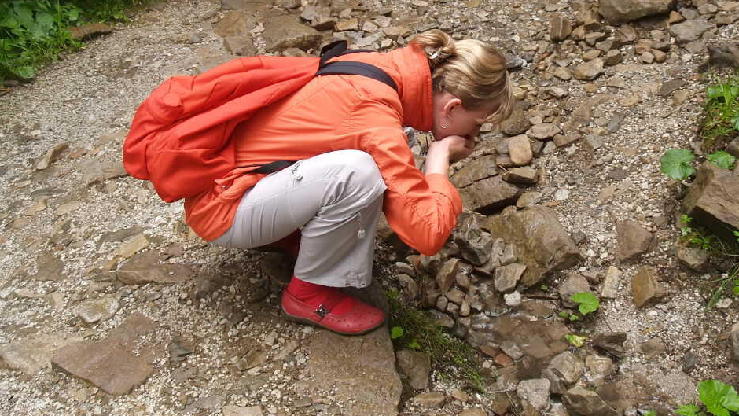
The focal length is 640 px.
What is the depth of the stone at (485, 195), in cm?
325.0
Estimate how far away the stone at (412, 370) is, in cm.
252.1
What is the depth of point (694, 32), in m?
3.816
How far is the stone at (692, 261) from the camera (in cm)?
271.3
